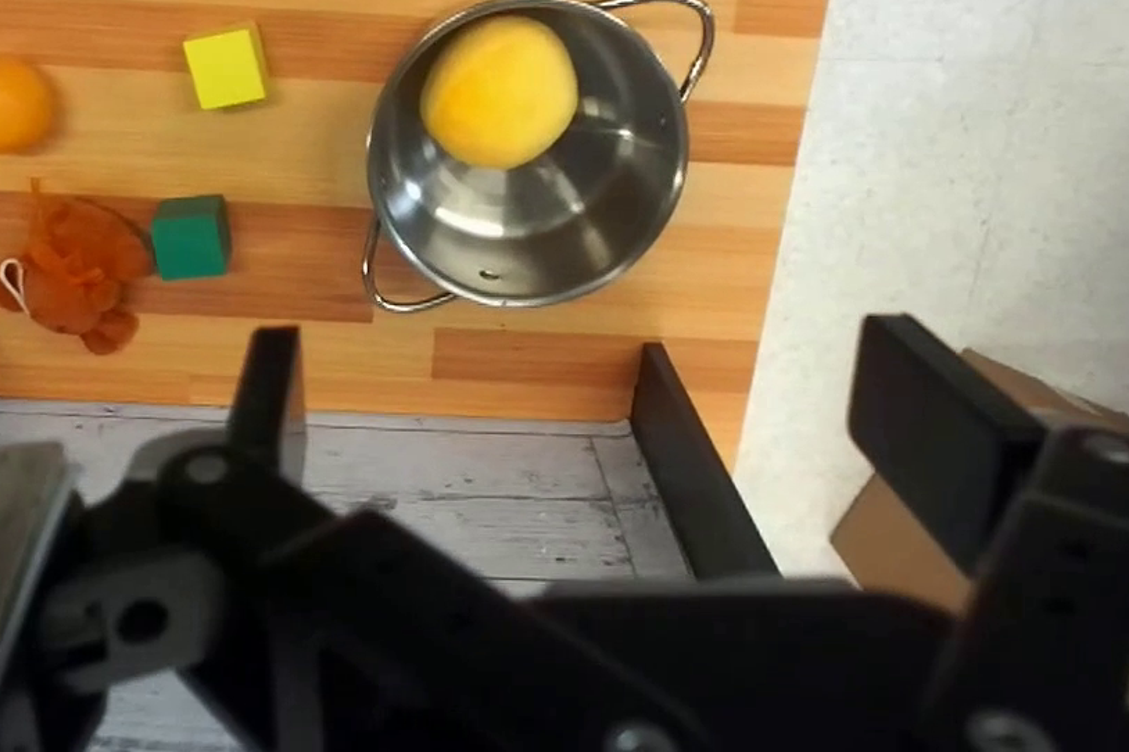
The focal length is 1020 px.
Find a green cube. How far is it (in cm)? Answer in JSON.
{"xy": [192, 235], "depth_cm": 44.5}
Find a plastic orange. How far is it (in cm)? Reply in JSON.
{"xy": [2, 106], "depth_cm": 41.9}
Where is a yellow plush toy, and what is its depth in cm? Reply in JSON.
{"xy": [500, 93], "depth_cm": 41.4}
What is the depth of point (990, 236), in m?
1.038
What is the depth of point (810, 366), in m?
1.088
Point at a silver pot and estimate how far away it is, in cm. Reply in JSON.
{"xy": [626, 194], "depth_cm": 44.6}
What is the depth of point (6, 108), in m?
0.420
